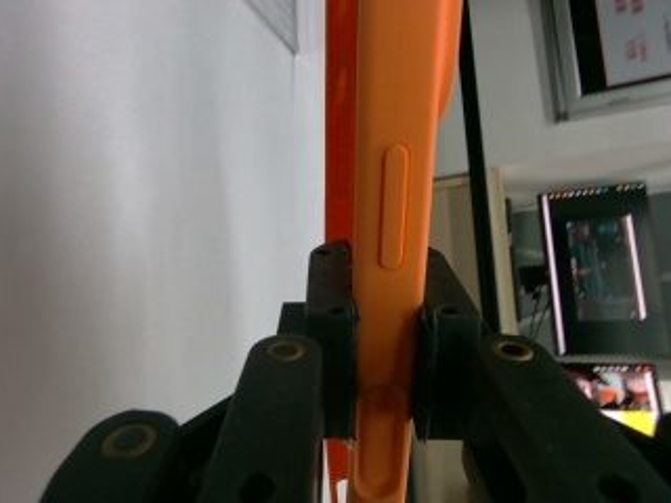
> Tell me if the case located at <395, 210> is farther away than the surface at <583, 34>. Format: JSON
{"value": false}
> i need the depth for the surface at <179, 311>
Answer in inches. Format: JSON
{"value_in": 8.2}
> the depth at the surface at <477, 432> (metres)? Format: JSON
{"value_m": 0.075}
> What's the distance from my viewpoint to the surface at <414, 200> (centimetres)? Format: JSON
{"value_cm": 7.3}
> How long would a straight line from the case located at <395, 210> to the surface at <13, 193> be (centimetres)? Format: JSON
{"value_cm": 13.1}
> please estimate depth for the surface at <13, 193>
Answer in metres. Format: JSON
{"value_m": 0.142}
